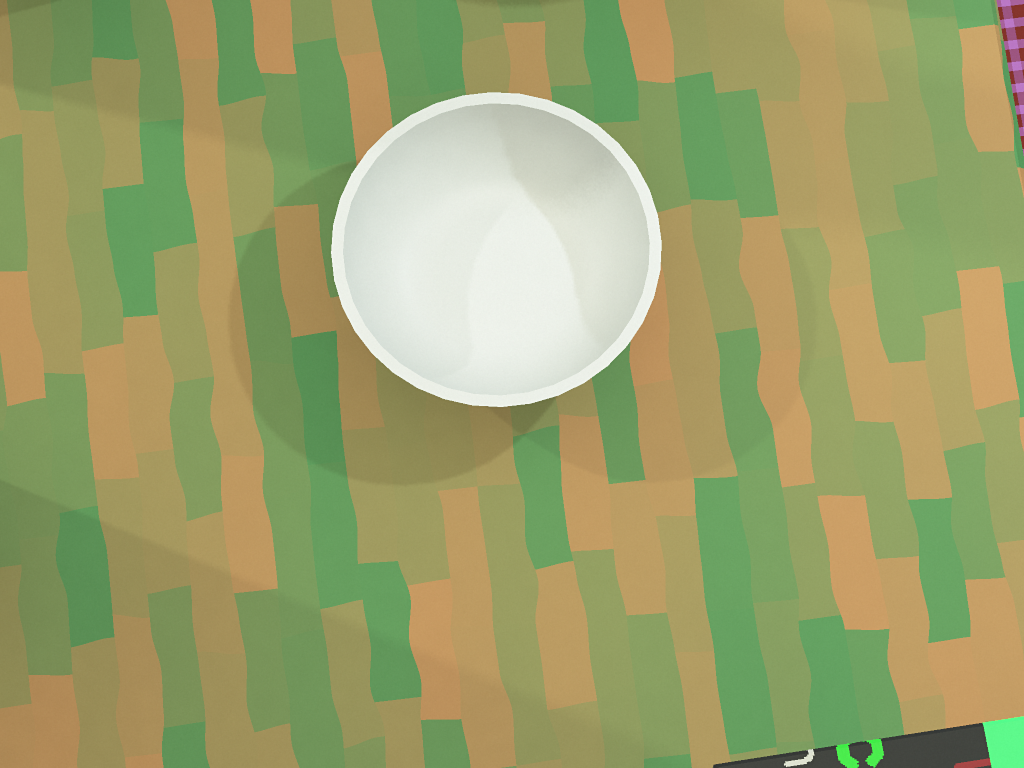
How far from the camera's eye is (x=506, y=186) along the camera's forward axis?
3.236ft

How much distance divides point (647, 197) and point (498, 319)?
0.166 ft

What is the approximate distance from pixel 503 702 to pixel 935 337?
147mm

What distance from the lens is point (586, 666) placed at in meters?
0.96

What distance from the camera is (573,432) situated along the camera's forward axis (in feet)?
3.19

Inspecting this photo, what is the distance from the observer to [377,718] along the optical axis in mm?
953

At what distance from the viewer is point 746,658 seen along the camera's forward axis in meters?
0.96

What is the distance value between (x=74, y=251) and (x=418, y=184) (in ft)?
0.30

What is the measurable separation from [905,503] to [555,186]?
0.12 metres

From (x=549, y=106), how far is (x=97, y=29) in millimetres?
126

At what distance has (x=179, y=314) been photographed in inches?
38.67

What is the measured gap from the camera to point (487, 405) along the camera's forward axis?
0.95m

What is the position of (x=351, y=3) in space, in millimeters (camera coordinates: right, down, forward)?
(-43, -101, 1006)

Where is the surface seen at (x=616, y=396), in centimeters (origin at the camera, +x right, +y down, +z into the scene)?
(2.7, 0.3, 97.6)

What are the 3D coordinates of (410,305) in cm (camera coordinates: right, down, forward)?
(-2.6, -2.0, 97.7)

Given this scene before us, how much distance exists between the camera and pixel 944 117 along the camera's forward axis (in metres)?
1.00

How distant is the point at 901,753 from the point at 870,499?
244mm

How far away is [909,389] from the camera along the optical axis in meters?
0.98
